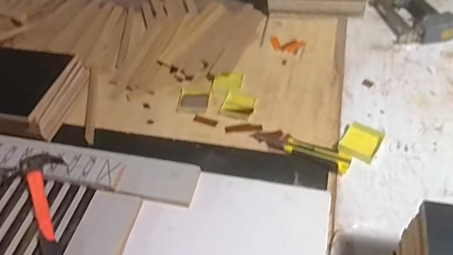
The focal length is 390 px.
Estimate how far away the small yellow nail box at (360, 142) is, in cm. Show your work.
Edge pixels: (342, 134), (378, 149)
Actual size ≈ 7.2 cm
Apparent size = √((378 - 342)² + (149 - 134)²) = 39 px
Depth = focal length × actual size / apparent size = 390 × 7.2 / 39 = 72.0 cm
